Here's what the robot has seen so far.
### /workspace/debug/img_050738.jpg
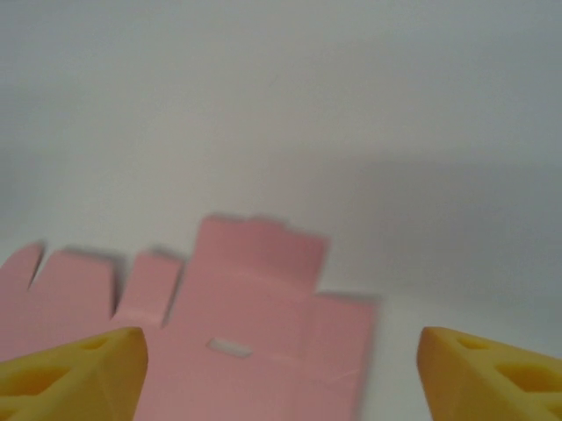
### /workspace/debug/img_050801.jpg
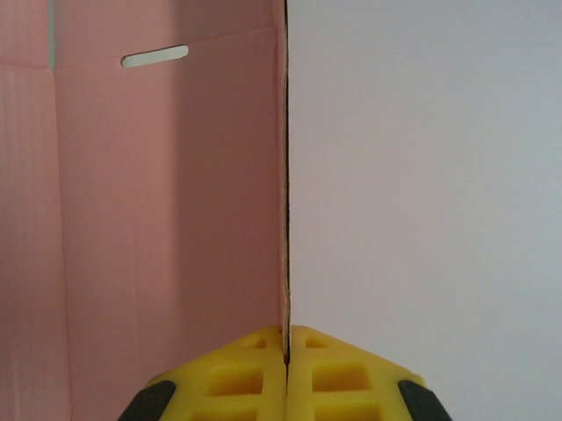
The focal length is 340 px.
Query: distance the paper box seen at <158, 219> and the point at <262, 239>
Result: About 3.9 cm.
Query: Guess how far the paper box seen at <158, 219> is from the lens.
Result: About 12.3 cm.
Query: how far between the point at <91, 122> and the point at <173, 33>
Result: About 4.5 cm.
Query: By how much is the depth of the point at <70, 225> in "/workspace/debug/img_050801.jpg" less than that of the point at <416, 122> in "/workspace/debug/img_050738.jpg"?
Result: 11.2 cm.
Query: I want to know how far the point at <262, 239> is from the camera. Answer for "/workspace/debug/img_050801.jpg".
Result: About 11.3 cm.
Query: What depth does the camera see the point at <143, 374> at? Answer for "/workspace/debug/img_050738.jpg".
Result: About 9.1 cm.
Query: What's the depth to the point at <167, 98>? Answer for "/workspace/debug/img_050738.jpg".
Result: About 32.2 cm.
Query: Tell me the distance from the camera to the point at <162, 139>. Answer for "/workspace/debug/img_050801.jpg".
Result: About 12.2 cm.
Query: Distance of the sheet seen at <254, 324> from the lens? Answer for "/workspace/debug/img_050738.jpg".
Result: About 22.0 cm.
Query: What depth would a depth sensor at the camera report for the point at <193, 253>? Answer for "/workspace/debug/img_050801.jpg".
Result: About 12.0 cm.
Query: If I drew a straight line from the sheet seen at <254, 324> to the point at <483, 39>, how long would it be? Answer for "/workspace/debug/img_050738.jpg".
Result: About 26.6 cm.
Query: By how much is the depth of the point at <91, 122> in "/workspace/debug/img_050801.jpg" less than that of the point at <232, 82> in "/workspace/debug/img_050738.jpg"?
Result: 17.9 cm.
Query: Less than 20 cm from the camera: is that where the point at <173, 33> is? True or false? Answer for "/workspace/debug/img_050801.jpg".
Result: True.
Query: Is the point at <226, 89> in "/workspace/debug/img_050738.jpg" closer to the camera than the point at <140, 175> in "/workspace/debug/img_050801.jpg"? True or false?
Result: False.
